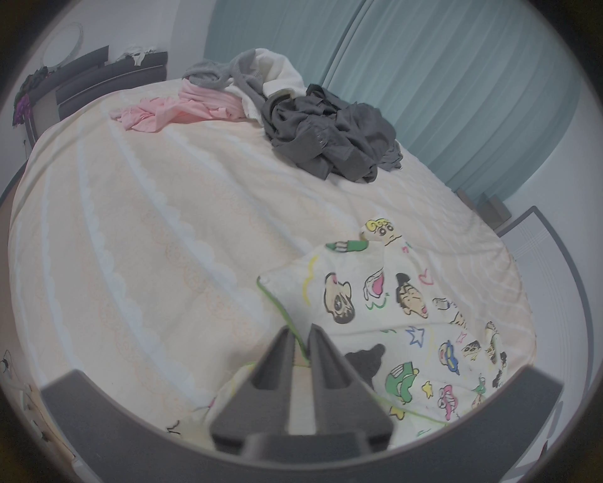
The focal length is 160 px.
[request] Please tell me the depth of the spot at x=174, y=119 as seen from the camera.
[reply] About 19.5 centimeters
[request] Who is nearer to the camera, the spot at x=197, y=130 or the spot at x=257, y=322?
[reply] The spot at x=257, y=322
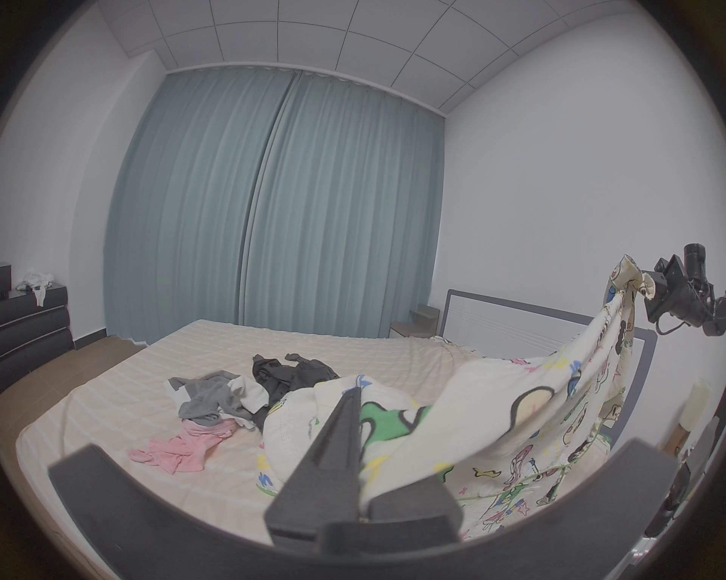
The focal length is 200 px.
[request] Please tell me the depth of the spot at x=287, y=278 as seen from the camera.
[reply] About 152.8 centimeters
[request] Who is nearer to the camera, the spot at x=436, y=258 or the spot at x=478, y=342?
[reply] The spot at x=478, y=342
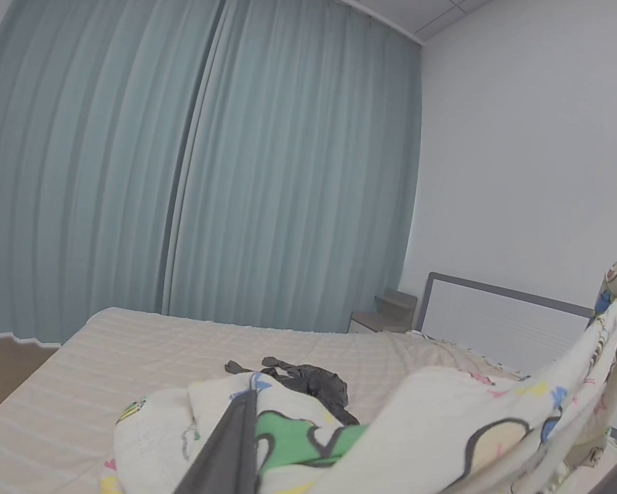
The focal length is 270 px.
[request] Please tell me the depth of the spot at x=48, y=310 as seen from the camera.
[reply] About 108.1 centimeters
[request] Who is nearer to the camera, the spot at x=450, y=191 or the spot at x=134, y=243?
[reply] The spot at x=134, y=243
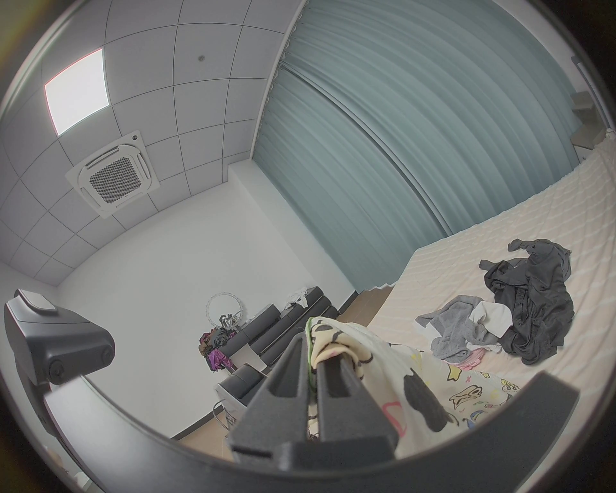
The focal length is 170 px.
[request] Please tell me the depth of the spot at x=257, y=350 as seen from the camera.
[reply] About 168.3 centimeters
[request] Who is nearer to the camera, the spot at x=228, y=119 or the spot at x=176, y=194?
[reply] The spot at x=228, y=119
